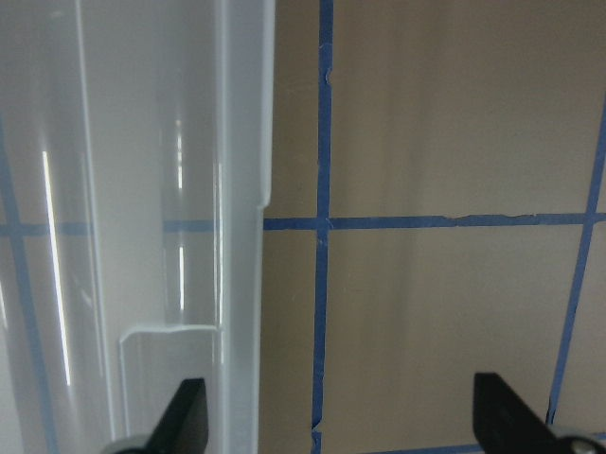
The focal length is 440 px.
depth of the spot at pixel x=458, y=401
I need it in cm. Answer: 42.7 cm, roughly.
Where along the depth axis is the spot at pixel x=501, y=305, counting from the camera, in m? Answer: Roughly 0.401 m.
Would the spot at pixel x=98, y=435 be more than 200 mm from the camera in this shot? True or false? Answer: true
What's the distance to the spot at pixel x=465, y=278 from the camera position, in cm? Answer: Somewhere near 39.0 cm.
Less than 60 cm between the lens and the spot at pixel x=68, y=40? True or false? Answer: true
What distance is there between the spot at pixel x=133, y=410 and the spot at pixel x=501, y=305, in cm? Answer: They're about 34.4 cm apart.
